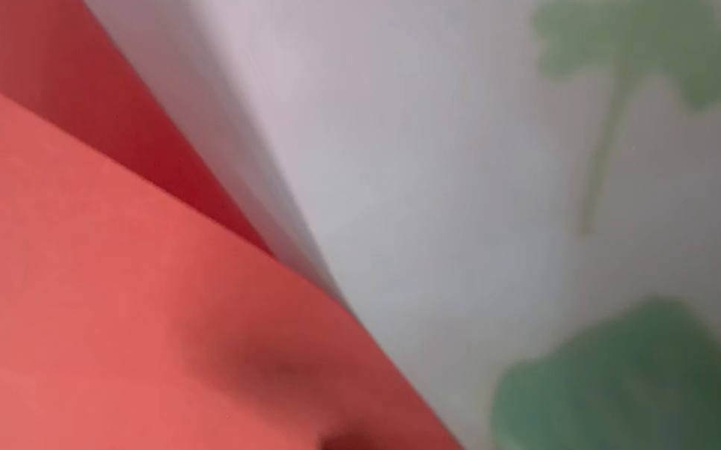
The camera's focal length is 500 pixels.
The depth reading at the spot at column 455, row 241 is 7.2 cm.
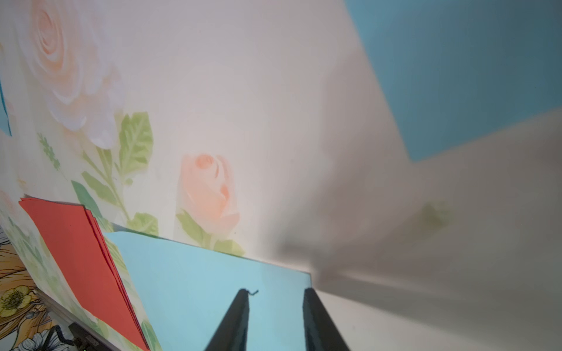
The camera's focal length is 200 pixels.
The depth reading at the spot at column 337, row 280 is 10.1 cm.
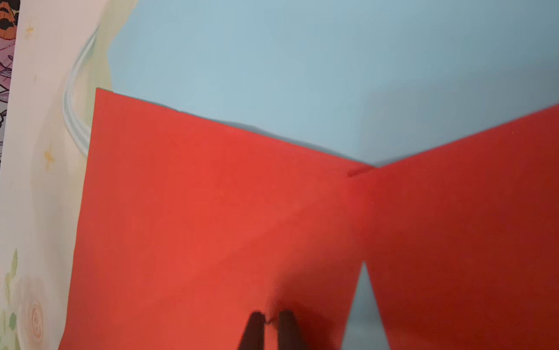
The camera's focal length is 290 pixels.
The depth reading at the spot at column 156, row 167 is 14.7 cm.
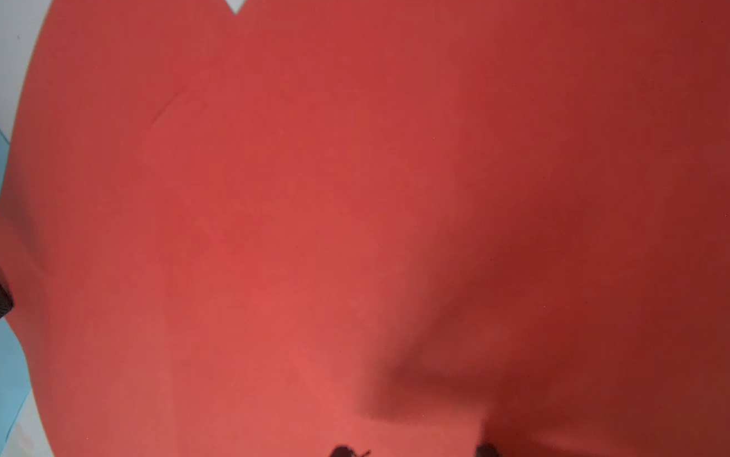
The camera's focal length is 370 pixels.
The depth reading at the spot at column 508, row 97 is 7.8 cm.
